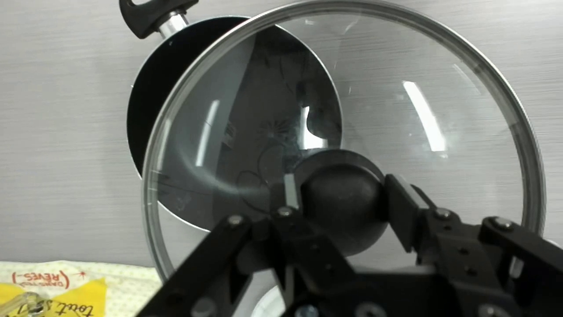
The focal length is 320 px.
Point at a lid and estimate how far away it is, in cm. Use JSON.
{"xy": [262, 93], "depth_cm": 22.5}
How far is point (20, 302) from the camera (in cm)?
51.7
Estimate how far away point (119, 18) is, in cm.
45.9
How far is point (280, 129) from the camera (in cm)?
22.7
